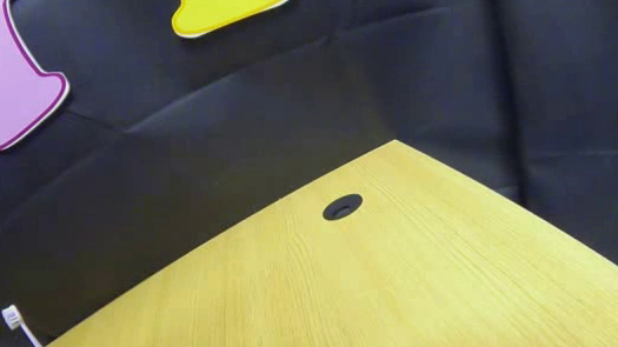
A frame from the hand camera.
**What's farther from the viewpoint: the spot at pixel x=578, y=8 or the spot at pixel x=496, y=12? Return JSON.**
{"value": "spot at pixel x=496, y=12"}

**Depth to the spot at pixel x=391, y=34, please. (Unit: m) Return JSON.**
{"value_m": 0.502}

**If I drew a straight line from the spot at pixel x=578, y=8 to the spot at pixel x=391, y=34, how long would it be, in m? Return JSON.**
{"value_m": 0.258}

